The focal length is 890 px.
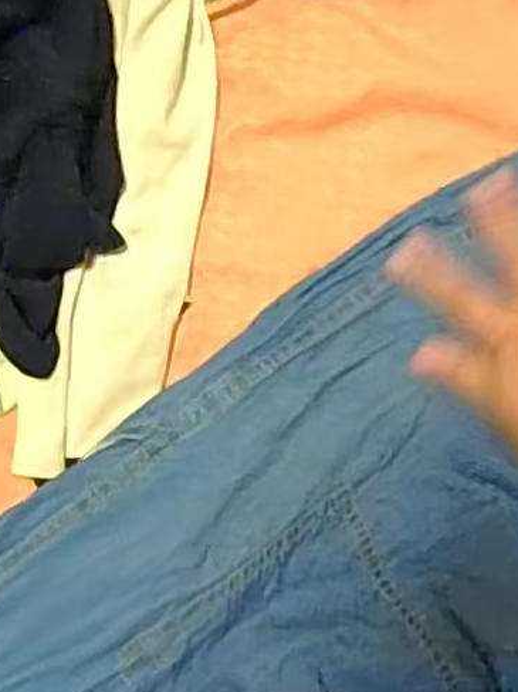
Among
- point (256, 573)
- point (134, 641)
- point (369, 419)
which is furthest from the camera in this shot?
point (369, 419)

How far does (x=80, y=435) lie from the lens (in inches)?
19.87

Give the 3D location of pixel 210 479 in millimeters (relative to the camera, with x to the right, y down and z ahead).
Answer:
(-24, 66, 448)

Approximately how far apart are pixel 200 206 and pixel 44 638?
0.807ft

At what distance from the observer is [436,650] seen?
48.0cm

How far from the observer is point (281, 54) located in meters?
0.512

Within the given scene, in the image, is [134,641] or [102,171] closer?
[134,641]

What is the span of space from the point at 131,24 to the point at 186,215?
10.9cm

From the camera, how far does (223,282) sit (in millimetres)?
517

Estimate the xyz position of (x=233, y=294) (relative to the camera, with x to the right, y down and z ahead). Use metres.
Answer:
(-0.015, -0.030, 0.517)

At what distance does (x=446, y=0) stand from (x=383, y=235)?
13.9cm

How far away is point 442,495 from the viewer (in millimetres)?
498

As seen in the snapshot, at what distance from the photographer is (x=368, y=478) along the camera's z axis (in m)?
0.497

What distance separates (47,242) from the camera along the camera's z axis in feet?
1.543

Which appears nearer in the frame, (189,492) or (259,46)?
(189,492)

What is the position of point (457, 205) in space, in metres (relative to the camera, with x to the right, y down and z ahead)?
(0.111, -0.080, 0.510)

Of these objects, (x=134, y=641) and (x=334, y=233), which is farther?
(x=334, y=233)

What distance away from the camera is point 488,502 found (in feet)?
1.622

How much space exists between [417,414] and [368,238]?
0.102 meters

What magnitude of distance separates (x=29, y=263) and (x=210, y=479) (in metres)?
0.151

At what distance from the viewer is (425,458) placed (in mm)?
504

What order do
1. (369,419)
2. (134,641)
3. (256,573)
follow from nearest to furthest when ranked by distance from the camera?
(134,641) < (256,573) < (369,419)

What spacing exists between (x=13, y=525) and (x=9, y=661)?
2.40 inches
